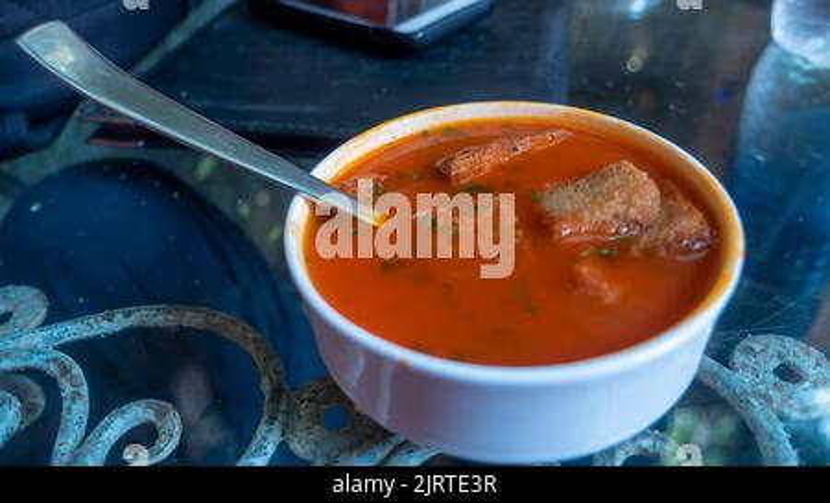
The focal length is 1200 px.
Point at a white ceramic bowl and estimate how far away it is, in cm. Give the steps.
Pixel: (515, 389)
Opposite edges: (320, 345), (711, 327)
Size in the image = √((711 - 320)² + (345 - 327)²) = 391 px
Real size ≈ 10.3 cm
Distance = focal length × real size / size in the image = 1200 × 10.3 / 391 = 31.6 cm
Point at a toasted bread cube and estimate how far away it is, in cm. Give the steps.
Pixel: (495, 155)
Opposite edges: (441, 172), (567, 131)
Size in the image = √((567 - 441)² + (172 - 131)²) = 133 px
Real size ≈ 4.2 cm
Distance = focal length × real size / size in the image = 1200 × 4.2 / 133 = 37.9 cm
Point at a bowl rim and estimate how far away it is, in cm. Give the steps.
Pixel: (535, 371)
Opposite edges: (284, 242), (738, 279)
Size in the image = √((738 - 284)² + (279 - 242)²) = 456 px
Real size ≈ 11.9 cm
Distance = focal length × real size / size in the image = 1200 × 11.9 / 456 = 31.3 cm
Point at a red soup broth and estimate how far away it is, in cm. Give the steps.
Pixel: (537, 275)
Opposite edges: (305, 249), (714, 275)
Size in the image = √((714 - 305)² + (275 - 249)²) = 410 px
Real size ≈ 11.5 cm
Distance = focal length × real size / size in the image = 1200 × 11.5 / 410 = 33.7 cm
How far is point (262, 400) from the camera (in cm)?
36.6
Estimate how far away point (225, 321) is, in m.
0.395
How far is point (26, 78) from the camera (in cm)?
46.9
